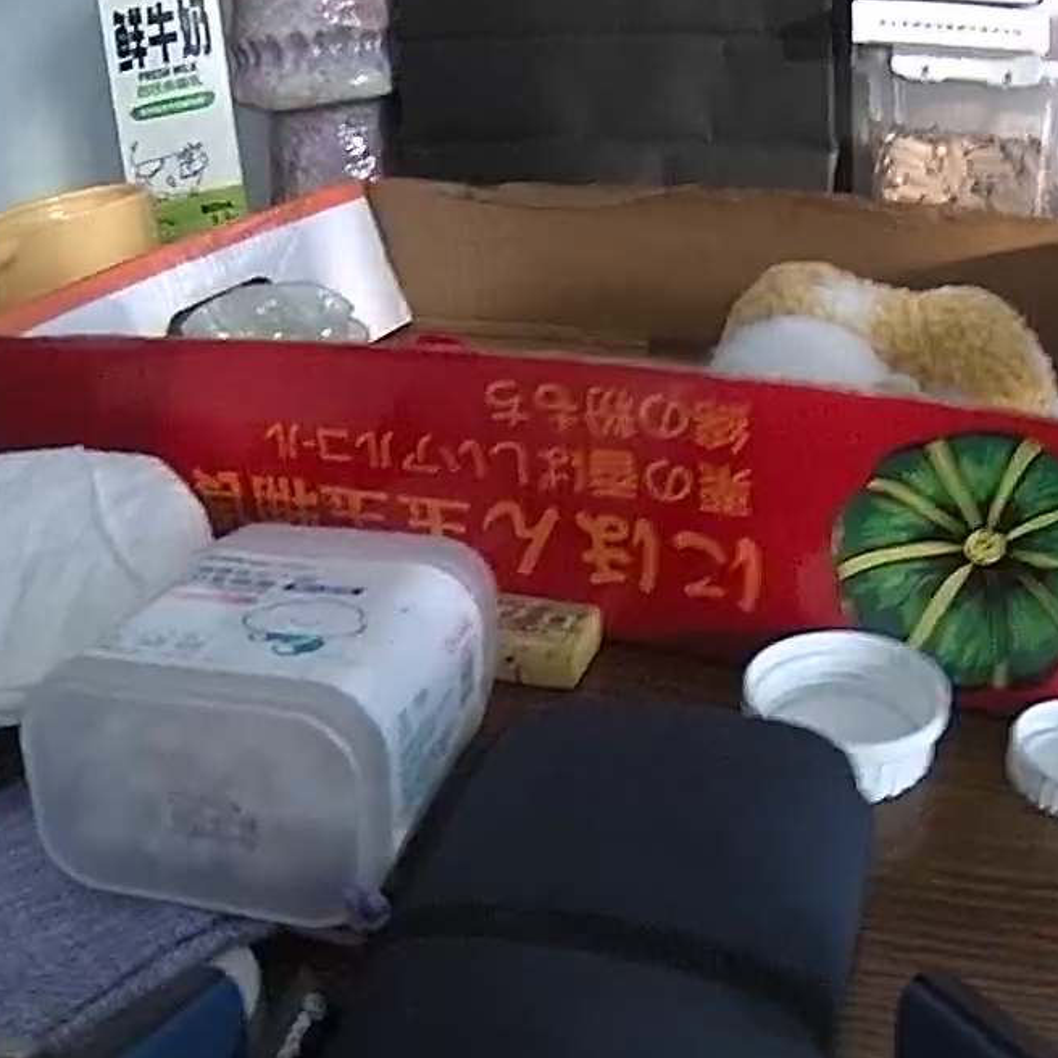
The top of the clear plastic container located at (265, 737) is 2.2 inches above the table.
